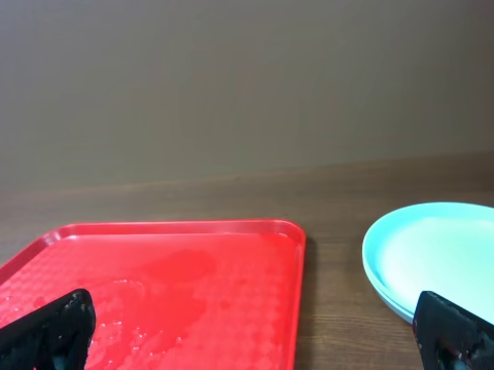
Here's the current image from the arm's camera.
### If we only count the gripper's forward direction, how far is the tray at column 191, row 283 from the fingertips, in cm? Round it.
23

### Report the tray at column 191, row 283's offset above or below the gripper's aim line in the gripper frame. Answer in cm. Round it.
19 down

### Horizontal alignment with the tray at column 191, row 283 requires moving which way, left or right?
left

